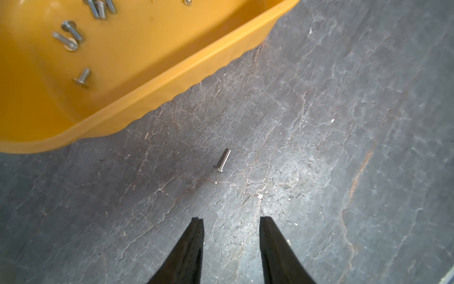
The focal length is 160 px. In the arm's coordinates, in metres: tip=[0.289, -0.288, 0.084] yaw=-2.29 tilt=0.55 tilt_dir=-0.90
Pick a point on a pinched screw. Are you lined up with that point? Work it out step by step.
Pinched screw: at (68, 25)
Where the gripper would land: (221, 196)
Error right in the image ≈ -0.137 m
Error up in the image ≈ 0.147 m
Image right, in the arm's axes = (cos(yaw), sin(yaw)) = (cos(-2.29), sin(-2.29)) = (-0.659, -0.752)
Image up, in the arm's axes = (-sin(yaw), cos(yaw)) = (0.752, -0.659)
Move = error right × image right + error up × image up = -0.137 × (-0.659, -0.752) + 0.147 × (0.752, -0.659) = (0.201, 0.006) m
Goal = tip + move = (0.289, -0.288) + (0.201, 0.006) = (0.490, -0.282) m
Distance to move = √(0.201² + 0.006²) = 0.201 m
Lined up (within 0.02 m)? 0.201 ≥ 0.02, so no
